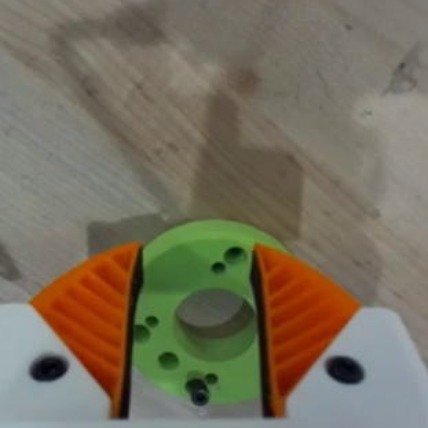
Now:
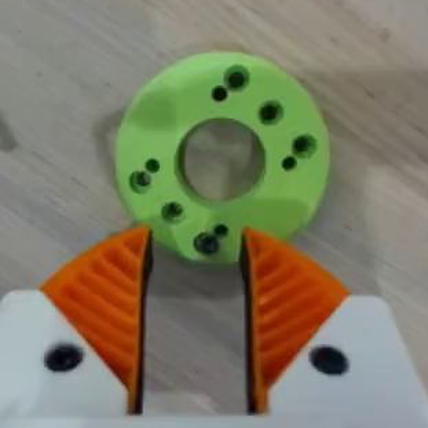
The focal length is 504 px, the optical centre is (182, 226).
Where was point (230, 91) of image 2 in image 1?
[228, 265]
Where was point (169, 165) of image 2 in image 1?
[168, 322]
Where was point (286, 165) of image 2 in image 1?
hidden
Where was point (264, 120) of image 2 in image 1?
hidden
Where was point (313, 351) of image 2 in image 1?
on the gripper
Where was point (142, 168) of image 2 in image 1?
[142, 322]
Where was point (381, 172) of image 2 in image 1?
hidden
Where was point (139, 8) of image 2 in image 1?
[145, 168]
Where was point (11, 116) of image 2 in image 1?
[15, 250]
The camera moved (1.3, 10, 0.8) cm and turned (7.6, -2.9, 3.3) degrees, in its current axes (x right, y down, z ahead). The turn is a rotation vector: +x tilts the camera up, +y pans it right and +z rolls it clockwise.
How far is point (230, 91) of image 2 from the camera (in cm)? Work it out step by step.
Same point in image 1: (228, 265)
Lens distortion: small
Without the rotation = (228, 265) rotated by (-7.6, 2.9, -3.3) degrees = (259, 330)
Disparity in y = 330 - 91 = 239 px
Pixels from centre = 330 - 226 = 104 px
Depth = (focal length * move down - pixels from centre * move ahead) / disparity = (504 * 10 - 104 * 0.8) / 239 = (5040 - 83.2) / 239 = 4956.8 / 239 = 20.7 cm
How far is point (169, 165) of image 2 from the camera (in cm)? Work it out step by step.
Same point in image 1: (168, 322)
Lens distortion: small
Without the rotation = (168, 322) rotated by (-7.6, 2.9, -3.3) degrees = (201, 393)
Disparity in y = 393 - 165 = 228 px
Pixels from centre = 393 - 226 = 167 px
Depth = (focal length * move down - pixels from centre * move ahead) / disparity = (504 * 10 - 167 * 0.8) / 228 = (5040 - 133.6) / 228 = 4906.4 / 228 = 21.5 cm
